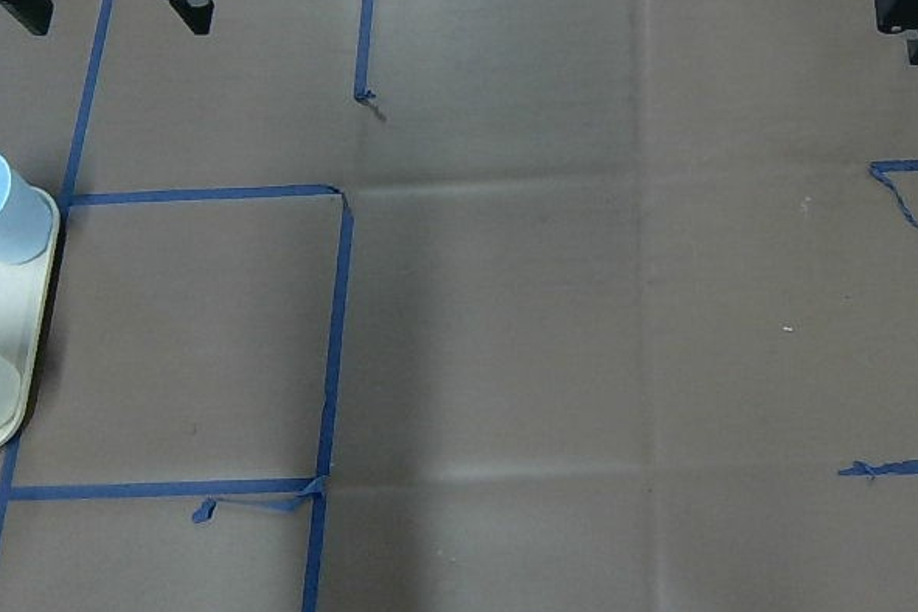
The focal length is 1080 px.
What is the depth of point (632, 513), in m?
0.775
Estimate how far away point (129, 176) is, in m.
0.908
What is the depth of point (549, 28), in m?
0.945
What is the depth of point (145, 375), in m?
0.837
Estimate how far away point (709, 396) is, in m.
0.805
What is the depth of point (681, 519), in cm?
77.2
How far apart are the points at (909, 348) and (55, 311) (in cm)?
67.0
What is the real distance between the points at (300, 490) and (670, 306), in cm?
30.6
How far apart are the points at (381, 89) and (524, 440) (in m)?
0.332
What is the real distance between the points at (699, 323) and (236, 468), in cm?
36.1
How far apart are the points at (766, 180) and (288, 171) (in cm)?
39.6
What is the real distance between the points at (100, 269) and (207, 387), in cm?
14.2
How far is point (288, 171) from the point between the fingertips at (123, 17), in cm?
31.2
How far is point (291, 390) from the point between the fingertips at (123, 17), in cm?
33.6
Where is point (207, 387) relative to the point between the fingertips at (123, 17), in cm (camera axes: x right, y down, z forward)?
-4.0, 24.6, 22.8
